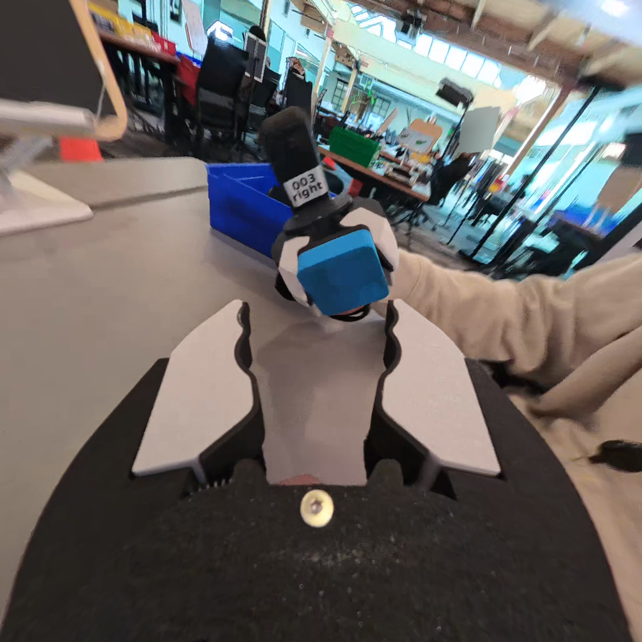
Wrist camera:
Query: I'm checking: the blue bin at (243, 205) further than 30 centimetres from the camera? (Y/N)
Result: Y.
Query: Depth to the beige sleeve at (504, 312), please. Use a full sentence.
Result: From the look of it, the beige sleeve at (504, 312) is 38.7 centimetres from the camera.
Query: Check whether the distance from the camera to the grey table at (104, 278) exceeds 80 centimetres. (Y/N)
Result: N.
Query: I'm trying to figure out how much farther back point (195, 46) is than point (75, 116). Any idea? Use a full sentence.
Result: Along the optical axis, point (195, 46) is offset behind point (75, 116) by 279.8 centimetres.
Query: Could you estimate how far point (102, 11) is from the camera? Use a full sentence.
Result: From the viewpoint of this photo, point (102, 11) is 210.5 centimetres away.
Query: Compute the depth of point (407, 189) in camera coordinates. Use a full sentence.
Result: The z-distance from the camera to point (407, 189) is 160.3 centimetres.
